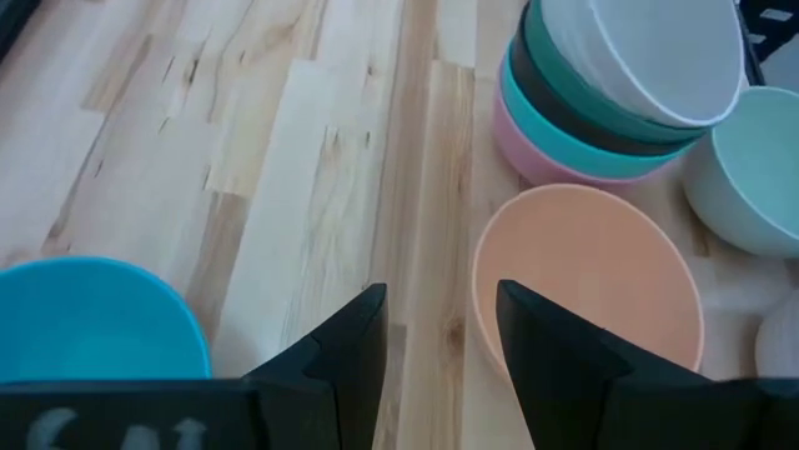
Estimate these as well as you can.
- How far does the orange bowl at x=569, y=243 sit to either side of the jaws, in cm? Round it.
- Right: 12 cm.
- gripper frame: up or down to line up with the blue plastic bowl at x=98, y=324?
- Down.
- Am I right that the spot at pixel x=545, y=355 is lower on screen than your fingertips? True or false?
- True.
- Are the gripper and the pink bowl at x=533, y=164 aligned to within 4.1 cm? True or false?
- False.
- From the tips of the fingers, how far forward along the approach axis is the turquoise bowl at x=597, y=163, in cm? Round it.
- ~19 cm.
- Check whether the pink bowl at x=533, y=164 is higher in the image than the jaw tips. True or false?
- True.
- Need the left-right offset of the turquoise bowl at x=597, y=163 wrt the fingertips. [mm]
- Right: 126 mm.
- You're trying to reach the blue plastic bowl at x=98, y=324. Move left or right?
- Left.
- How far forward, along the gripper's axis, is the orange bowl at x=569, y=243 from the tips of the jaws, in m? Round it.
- ~0.19 m.
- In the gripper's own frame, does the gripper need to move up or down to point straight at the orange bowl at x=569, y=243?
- Down.
